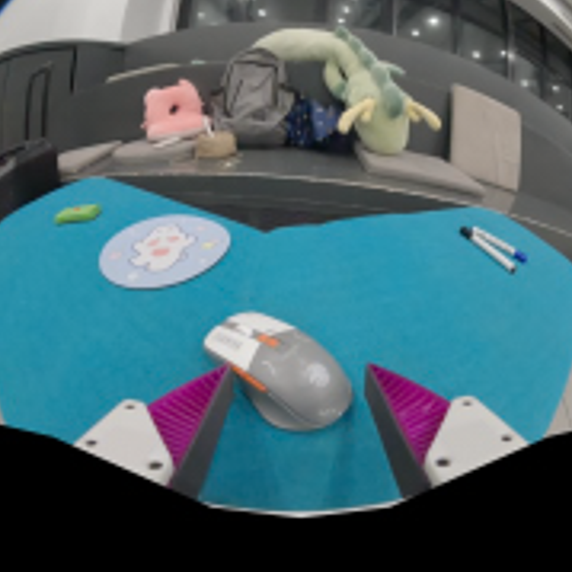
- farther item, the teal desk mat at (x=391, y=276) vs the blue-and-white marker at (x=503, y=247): the blue-and-white marker
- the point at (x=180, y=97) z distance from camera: 968 mm
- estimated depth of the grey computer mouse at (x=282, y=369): 183 mm
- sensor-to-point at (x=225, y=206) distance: 758 mm
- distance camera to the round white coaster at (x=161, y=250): 360 mm
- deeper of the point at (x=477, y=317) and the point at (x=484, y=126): the point at (x=484, y=126)
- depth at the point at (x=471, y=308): 298 mm
